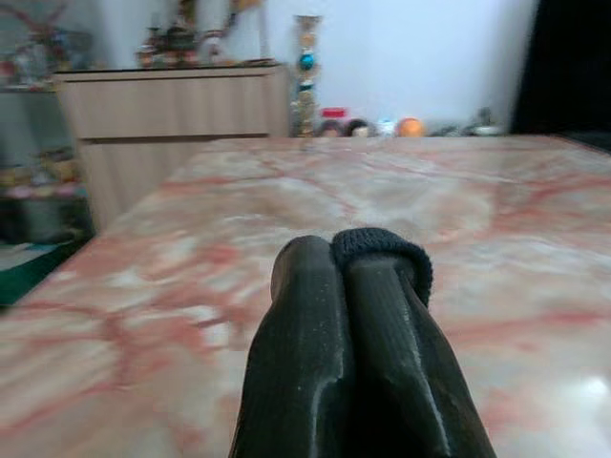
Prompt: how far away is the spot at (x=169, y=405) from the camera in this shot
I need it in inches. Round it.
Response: About 9 in.

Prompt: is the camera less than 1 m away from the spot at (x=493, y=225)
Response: yes

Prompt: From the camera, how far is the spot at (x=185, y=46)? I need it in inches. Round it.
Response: Close to 41 in.

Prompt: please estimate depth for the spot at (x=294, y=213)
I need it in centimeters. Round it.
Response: Its depth is about 50 cm.

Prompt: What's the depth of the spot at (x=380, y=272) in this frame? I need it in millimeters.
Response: The spot at (x=380, y=272) sits about 76 mm away.

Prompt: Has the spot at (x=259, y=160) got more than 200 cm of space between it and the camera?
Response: no

